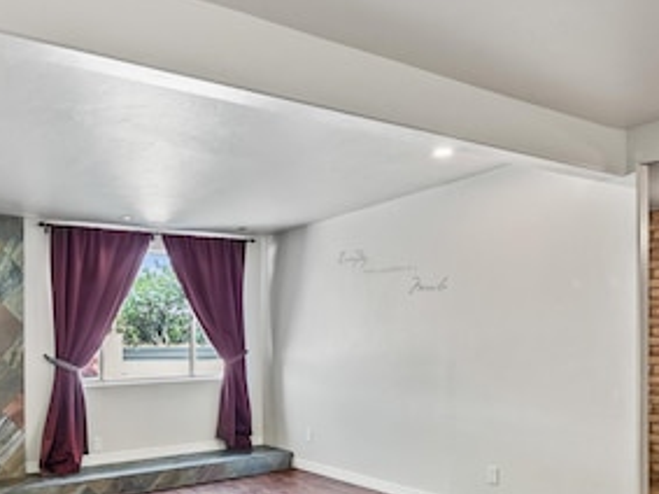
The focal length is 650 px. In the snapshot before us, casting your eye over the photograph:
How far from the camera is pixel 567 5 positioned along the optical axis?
2.44m

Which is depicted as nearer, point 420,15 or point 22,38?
point 22,38

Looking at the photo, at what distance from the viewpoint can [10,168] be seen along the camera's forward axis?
3970mm

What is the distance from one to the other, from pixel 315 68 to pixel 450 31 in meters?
0.52

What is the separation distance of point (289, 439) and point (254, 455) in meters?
0.48

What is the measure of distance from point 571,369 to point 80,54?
337cm

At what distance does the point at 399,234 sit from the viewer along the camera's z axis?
5428 mm

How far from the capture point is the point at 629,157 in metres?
3.94

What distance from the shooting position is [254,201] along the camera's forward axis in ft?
17.1

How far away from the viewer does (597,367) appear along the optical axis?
13.1 feet

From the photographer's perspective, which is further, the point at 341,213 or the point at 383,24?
the point at 341,213

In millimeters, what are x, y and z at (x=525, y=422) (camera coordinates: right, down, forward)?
(1274, 1178, 4330)

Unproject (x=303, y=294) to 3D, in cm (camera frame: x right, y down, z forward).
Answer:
(-27, 49, 640)

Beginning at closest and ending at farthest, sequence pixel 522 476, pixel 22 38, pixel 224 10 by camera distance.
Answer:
pixel 22 38 → pixel 224 10 → pixel 522 476

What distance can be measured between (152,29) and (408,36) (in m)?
0.98

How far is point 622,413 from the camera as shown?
3827 millimetres

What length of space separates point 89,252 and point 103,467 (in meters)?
1.94

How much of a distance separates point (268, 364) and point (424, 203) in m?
2.62

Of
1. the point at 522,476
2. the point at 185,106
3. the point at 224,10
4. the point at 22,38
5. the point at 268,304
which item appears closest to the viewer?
the point at 22,38

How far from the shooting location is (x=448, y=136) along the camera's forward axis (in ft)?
9.93

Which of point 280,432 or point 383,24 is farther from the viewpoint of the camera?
point 280,432

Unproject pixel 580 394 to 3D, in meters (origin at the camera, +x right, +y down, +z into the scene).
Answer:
(1.51, 0.92, 4.04)

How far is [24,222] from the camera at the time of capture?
5.51m
